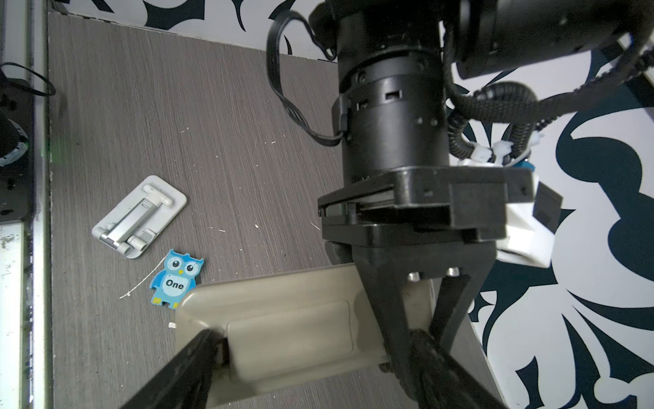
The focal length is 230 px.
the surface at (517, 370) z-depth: 0.54 m
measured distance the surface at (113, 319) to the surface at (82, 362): 0.05 m
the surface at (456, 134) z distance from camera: 0.13 m
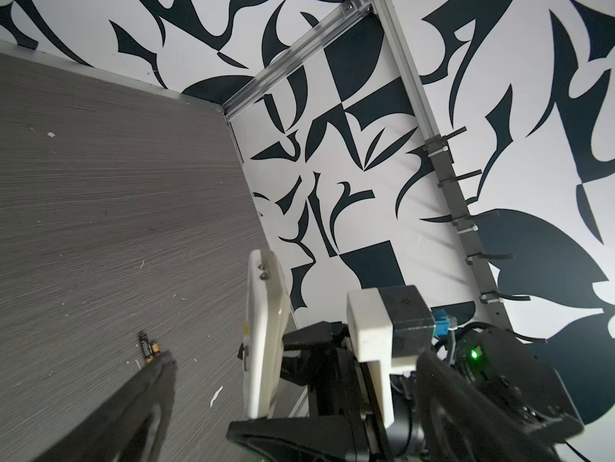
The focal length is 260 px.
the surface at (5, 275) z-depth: 0.27 m
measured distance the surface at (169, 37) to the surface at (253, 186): 0.39 m
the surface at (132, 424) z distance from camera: 0.07 m
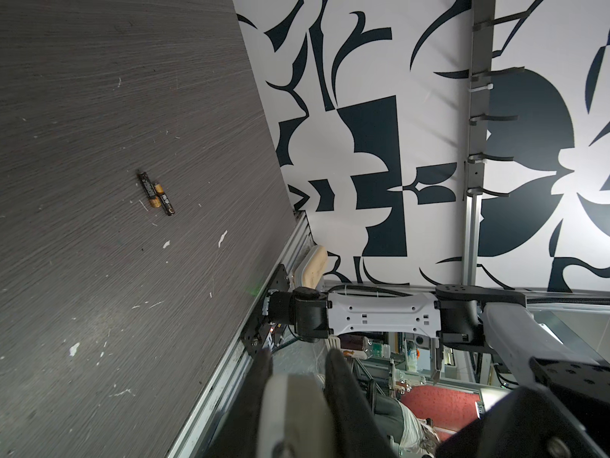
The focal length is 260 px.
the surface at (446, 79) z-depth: 0.52 m
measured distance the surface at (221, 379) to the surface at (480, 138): 0.65 m
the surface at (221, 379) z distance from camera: 0.44 m
